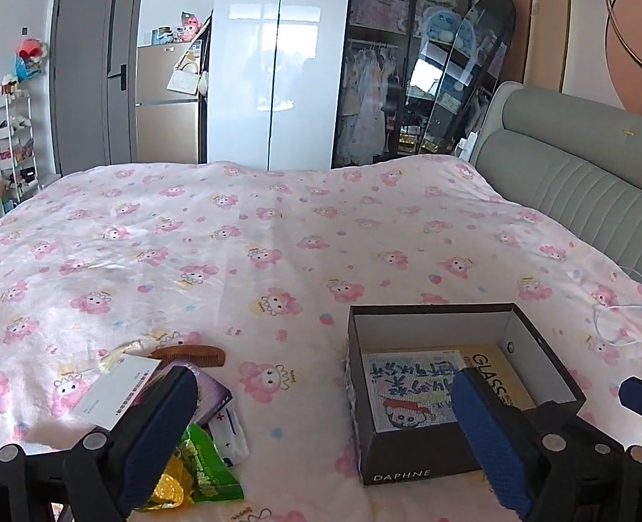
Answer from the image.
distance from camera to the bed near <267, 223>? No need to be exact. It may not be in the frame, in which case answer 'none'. Roughly 95 cm from the viewpoint.
